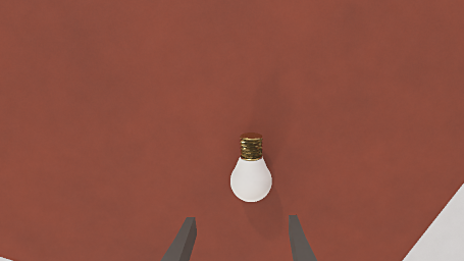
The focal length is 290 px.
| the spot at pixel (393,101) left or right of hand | Right |
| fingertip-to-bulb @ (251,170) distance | 2.2 inches |
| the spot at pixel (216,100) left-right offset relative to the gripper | Left: 0.9 inches |
